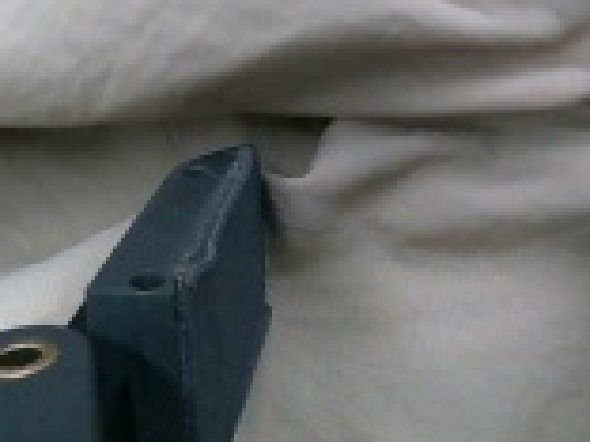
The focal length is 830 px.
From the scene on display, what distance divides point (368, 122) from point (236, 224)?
0.089 feet

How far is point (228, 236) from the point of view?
0.084 metres

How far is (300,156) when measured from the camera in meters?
0.110

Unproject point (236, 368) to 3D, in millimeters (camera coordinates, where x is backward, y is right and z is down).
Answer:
(-86, -6, 15)

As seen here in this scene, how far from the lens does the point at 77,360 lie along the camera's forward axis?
2.68 inches

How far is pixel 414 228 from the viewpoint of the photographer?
0.332 ft

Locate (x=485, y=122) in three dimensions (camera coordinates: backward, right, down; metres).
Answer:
(-0.105, 0.025, -0.013)

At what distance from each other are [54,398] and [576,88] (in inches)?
2.78

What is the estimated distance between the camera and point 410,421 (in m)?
0.093

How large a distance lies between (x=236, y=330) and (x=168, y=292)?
0.65 inches

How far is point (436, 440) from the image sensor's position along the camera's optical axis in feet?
0.303

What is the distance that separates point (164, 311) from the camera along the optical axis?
71mm

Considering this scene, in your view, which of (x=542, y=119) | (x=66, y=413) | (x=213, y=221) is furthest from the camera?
(x=542, y=119)

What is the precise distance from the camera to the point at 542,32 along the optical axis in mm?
101

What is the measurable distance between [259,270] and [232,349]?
14 millimetres

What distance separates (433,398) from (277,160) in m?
0.037

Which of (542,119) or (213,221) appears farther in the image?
(542,119)

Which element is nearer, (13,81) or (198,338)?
(198,338)

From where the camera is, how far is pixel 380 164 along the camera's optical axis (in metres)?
0.102

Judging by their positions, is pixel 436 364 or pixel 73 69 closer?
pixel 436 364

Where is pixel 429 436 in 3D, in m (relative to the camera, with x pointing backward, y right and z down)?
(-0.092, 0.015, 0.024)

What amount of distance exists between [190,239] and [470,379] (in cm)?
3.7

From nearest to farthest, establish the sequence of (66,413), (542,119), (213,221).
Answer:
(66,413) < (213,221) < (542,119)
